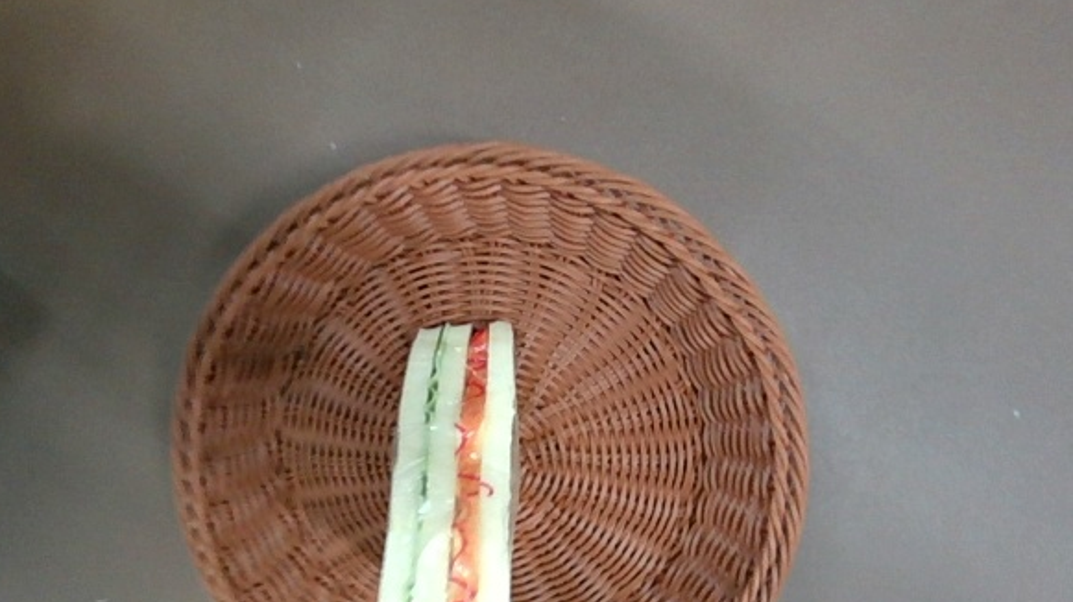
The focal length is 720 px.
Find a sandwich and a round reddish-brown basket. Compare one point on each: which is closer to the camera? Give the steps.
Sandwich: at (451, 493), depth ≈ 28.7 cm
Round reddish-brown basket: at (667, 410), depth ≈ 35.7 cm
Comparison: 28.7 < 35.7
Closer: sandwich
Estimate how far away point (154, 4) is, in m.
0.356
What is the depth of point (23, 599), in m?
0.418
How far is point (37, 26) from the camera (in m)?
0.363
